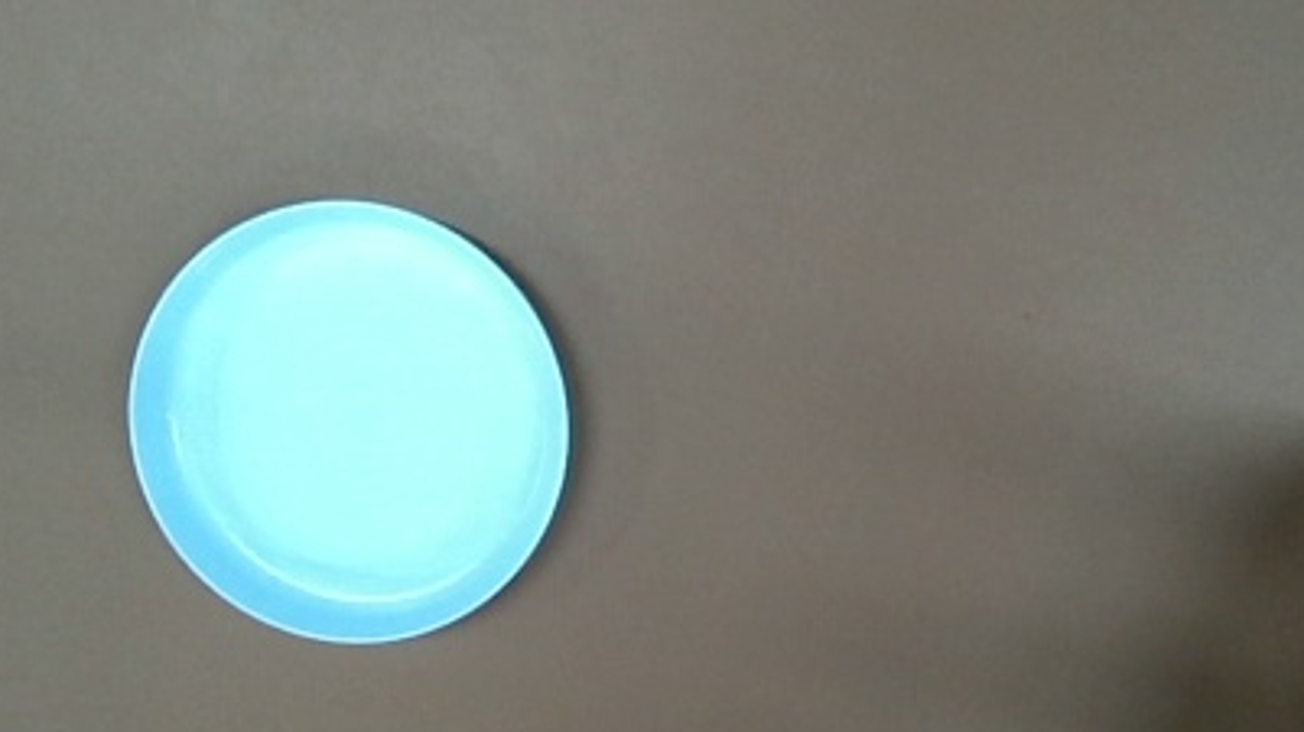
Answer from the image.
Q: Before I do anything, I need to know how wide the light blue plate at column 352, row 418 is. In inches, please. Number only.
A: 7.3
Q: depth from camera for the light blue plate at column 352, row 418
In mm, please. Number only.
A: 536
